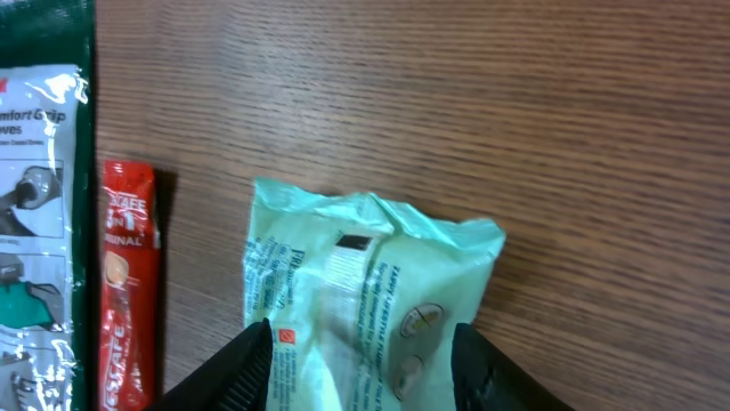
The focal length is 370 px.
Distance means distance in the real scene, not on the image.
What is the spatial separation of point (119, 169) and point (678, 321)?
215mm

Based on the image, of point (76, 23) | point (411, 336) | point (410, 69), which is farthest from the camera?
point (76, 23)

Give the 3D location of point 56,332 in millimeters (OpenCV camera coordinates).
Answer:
(-151, 63, 181)

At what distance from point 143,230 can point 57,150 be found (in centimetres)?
6.4

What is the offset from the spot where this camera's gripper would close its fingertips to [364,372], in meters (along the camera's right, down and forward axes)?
(0.001, 0.011, 0.006)

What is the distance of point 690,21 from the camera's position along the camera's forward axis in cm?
10.2

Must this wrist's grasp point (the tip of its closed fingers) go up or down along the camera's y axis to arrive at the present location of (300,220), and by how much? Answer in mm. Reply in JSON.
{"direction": "up", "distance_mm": 30}

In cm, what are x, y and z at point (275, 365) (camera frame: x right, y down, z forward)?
(-2.6, 5.0, 11.3)

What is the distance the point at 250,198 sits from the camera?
6.05 inches

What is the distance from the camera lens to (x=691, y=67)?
10.2 cm

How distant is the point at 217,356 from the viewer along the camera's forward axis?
73 mm

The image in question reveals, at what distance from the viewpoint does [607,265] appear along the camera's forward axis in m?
0.110

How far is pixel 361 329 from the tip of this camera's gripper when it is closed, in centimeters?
0.4

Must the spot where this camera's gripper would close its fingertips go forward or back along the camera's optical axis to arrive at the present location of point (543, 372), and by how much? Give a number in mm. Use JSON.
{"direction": "forward", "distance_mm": 22}

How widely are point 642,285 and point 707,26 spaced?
0.242 ft

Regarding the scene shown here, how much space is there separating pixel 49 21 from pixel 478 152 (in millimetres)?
224

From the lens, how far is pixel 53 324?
182 mm

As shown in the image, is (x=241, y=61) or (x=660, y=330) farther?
(x=241, y=61)

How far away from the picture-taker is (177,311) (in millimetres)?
169

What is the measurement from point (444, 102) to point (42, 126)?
0.627 ft

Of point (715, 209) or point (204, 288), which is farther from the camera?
point (204, 288)

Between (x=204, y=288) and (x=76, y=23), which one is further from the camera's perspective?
(x=76, y=23)

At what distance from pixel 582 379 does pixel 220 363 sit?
10.7 cm

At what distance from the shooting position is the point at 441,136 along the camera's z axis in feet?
0.413

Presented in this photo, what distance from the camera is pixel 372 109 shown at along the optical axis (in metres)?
0.134

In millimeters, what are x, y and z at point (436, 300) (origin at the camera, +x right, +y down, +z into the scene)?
(20, 25, 97)

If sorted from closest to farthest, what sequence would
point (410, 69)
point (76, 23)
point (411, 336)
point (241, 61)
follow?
point (411, 336) → point (410, 69) → point (241, 61) → point (76, 23)
